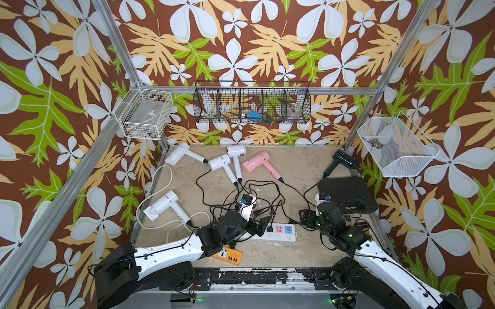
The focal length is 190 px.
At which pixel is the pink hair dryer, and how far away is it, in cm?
(261, 159), 109.4 cm
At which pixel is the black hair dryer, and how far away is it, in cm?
(340, 156), 111.0 cm
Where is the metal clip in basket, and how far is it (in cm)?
(375, 142), 87.4 cm
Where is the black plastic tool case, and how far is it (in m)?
(348, 195), 0.942 m
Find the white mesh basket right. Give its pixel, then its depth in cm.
(398, 147), 83.2 cm
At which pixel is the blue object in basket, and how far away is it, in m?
(255, 117), 0.957 m
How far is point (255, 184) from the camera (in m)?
1.04
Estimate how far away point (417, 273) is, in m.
0.74
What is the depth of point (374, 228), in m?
0.91
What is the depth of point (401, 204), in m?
0.82
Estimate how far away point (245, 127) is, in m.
1.16
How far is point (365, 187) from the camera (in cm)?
96.0
